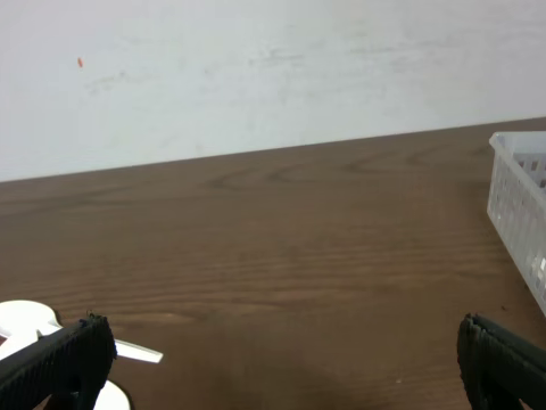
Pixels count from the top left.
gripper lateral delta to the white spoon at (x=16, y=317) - 23.0 centimeters left
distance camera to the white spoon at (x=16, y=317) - 31.8 centimeters
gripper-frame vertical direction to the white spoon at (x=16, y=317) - down
